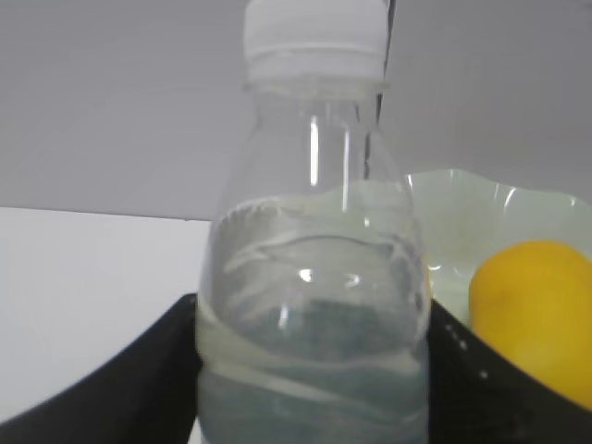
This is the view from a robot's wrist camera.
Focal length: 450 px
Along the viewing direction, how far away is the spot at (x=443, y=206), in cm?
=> 29.7cm.
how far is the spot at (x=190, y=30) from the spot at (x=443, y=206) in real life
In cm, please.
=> 20.2cm.
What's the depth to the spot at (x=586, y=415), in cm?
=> 6.8cm.
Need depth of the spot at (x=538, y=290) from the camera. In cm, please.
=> 20.7cm.
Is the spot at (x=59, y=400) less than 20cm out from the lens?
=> Yep.
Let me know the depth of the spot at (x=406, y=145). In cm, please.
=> 32.1cm.
